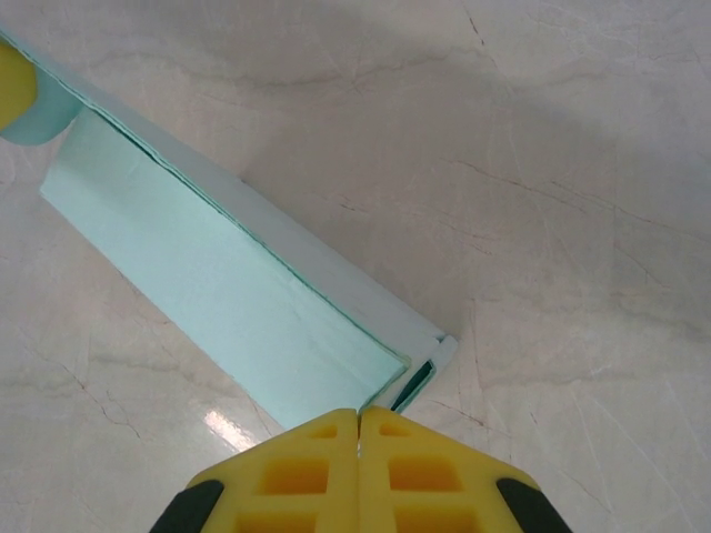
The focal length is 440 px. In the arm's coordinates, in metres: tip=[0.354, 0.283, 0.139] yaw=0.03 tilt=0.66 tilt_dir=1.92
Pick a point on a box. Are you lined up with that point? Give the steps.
Box: at (222, 279)
Spot straight below the gripper: (419, 379)
Offset right in the picture ≈ -0.046 m
Offset up in the picture ≈ 0.037 m
Picture right, in the arm's axes = (cos(yaw), sin(yaw)) = (cos(0.03), sin(0.03)) = (1.000, 0.030)
Picture up, in the arm's axes = (-sin(yaw), cos(yaw)) = (-0.030, 1.000)
Move = offset right * picture right + offset up * picture up = -0.046 * (1.000, 0.030) + 0.037 * (-0.030, 1.000) = (-0.047, 0.036) m
New position = tip + move = (0.354, 0.283) + (-0.047, 0.036) = (0.307, 0.319) m
Distance to move = sqrt((-0.047)^2 + 0.036^2) = 0.059 m
Lined up (within 0.02 m)? 0.059 >= 0.02, so no
